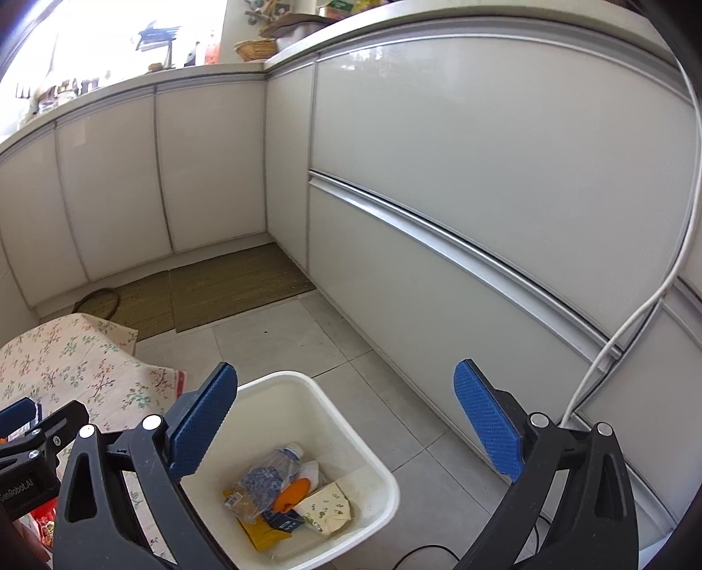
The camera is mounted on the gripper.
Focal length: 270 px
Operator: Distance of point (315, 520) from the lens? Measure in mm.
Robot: About 317 mm.
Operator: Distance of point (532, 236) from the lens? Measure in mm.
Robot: About 251 mm.
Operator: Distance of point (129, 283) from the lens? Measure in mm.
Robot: About 843 mm.
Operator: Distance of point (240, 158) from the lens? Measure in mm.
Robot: About 851 mm.
